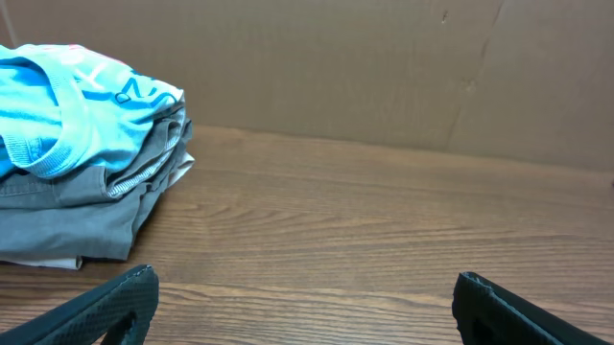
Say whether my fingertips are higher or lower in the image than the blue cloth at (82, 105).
lower
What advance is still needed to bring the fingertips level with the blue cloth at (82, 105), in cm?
21.4
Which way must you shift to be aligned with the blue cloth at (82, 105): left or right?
left
